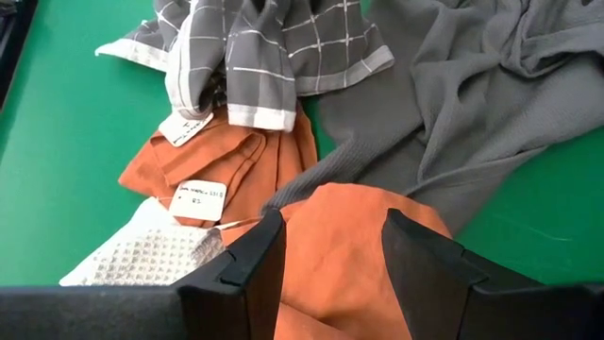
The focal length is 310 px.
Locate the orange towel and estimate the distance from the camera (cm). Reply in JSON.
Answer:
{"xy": [349, 246], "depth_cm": 18.7}

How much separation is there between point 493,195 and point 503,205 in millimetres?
12

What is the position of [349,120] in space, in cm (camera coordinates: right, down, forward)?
(4.4, -5.1, 29.6)

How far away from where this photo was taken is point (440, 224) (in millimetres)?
193

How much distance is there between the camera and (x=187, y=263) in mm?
258

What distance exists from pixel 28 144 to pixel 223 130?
0.827 ft

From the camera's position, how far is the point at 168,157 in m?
0.30

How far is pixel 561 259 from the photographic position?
0.807 feet

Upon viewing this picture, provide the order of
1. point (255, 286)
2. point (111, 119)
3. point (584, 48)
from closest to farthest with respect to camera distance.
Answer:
point (255, 286)
point (584, 48)
point (111, 119)

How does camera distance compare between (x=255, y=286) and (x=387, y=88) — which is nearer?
(x=255, y=286)

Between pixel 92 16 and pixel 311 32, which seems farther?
pixel 92 16

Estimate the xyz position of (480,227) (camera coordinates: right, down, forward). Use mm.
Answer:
(152, 47, 262)

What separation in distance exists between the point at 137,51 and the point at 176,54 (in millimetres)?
101

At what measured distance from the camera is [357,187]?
19.2cm

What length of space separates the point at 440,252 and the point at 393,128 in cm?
21.5

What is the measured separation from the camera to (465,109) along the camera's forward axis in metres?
0.25

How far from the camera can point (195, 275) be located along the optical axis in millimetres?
63

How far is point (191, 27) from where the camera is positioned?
26.8 centimetres
